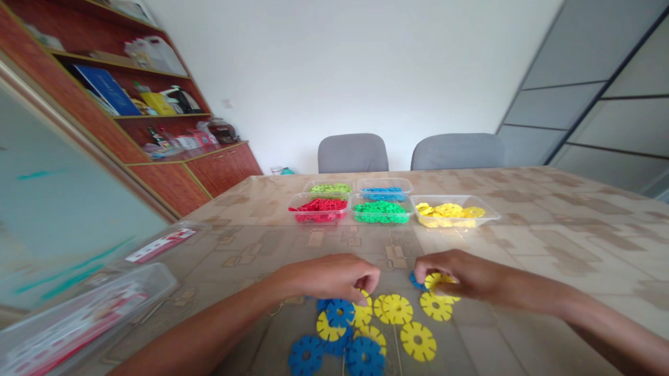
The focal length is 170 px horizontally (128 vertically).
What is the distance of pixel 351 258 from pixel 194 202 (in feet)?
5.36

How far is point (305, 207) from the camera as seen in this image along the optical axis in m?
0.45

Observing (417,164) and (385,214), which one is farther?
(417,164)

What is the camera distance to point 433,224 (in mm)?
370

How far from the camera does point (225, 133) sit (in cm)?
161.4

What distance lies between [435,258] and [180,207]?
185.8 cm

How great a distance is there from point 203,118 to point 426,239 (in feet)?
7.27

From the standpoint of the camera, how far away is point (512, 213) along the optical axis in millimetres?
386

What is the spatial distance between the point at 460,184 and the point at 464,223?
0.29 metres

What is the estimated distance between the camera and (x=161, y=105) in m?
1.24

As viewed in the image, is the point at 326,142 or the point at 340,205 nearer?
the point at 340,205

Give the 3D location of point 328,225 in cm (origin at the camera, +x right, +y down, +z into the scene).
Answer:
(-1.4, 12.5, 42.7)

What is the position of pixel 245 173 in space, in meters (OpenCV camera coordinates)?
(-0.884, -0.193, 1.731)

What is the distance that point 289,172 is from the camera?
74.18 inches

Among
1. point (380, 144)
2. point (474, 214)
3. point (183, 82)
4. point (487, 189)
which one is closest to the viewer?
point (474, 214)

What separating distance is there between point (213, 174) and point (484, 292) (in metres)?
1.69

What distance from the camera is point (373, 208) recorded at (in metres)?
0.43

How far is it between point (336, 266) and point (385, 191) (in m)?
0.37

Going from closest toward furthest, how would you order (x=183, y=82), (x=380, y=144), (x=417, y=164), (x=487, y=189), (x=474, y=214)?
(x=474, y=214) < (x=487, y=189) < (x=417, y=164) < (x=380, y=144) < (x=183, y=82)

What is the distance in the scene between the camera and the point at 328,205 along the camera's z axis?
42.4 cm

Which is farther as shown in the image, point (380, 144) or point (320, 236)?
point (380, 144)

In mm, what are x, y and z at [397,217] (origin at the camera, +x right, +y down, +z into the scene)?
(156, 95, 397)

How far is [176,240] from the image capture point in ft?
1.42
